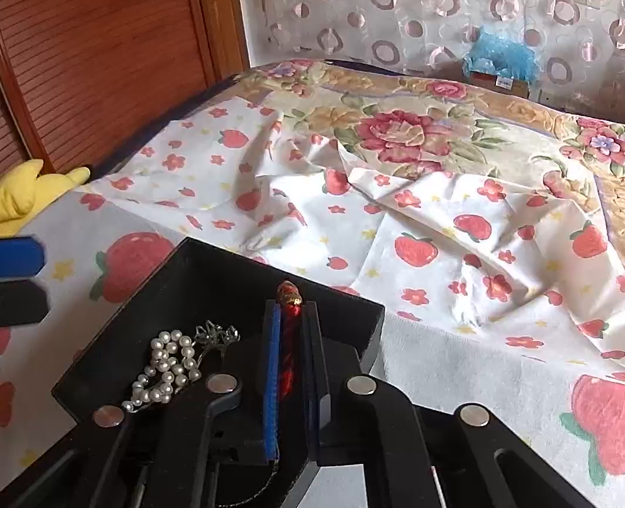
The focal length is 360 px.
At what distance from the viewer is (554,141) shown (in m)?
0.841

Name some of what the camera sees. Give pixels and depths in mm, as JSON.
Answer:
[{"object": "bed", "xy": [498, 357], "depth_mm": 200}]

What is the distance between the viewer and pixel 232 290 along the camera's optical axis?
8.41 inches

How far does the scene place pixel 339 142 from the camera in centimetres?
84.8

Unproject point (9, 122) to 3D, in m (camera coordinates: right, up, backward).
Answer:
(-0.727, 0.301, -0.600)

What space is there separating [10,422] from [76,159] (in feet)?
2.728

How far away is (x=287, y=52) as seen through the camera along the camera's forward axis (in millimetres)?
1935

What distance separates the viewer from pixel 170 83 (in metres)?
1.011

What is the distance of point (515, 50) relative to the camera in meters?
1.339

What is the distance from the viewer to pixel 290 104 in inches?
40.14

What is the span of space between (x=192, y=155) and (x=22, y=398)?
70.5 centimetres

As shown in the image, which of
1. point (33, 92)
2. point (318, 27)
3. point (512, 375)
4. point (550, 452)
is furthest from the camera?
point (318, 27)

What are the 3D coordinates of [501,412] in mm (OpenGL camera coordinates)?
(110, -93, -176)

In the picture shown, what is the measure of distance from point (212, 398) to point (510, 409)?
0.596 ft

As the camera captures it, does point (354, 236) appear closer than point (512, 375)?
No

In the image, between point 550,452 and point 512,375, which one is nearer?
point 550,452

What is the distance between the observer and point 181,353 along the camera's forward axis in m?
0.208

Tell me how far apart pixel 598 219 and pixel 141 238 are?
2.879 ft
